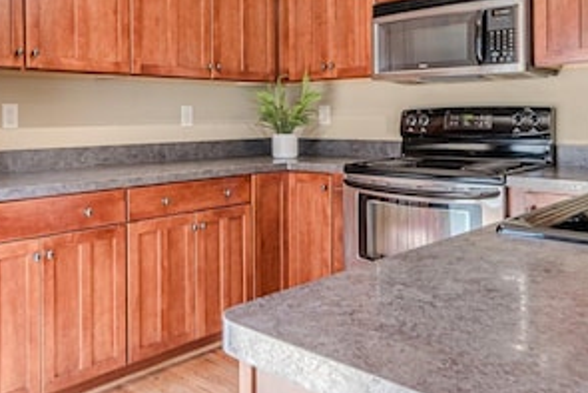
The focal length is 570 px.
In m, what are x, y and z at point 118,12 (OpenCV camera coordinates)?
(-0.86, -0.89, 2.60)

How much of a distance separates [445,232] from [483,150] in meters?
0.65

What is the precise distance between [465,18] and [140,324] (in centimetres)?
207

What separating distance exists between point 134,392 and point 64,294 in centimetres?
57

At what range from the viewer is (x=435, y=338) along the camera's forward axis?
71 cm

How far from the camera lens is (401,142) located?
3375mm

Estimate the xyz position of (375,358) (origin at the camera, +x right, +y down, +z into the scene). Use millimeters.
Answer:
(82, 168, 657)

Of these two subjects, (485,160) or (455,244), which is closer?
(455,244)

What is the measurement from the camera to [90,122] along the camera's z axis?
287 cm

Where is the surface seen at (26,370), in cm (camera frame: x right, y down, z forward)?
(-104, 66, 221)

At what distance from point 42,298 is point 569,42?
2472 mm

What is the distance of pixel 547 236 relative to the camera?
122 centimetres

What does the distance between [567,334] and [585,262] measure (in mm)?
368

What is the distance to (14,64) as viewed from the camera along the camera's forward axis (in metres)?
2.25

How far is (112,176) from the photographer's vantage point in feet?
8.12

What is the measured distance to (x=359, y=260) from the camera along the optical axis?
2.88 metres

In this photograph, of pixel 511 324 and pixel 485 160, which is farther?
pixel 485 160

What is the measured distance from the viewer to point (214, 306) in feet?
9.64

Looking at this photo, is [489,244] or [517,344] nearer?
[517,344]

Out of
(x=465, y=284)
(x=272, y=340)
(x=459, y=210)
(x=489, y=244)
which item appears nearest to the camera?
(x=272, y=340)

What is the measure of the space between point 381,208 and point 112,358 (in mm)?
1395

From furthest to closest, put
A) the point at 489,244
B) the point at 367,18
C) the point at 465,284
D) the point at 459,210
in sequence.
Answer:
the point at 367,18, the point at 459,210, the point at 489,244, the point at 465,284

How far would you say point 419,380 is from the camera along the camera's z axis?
609 mm
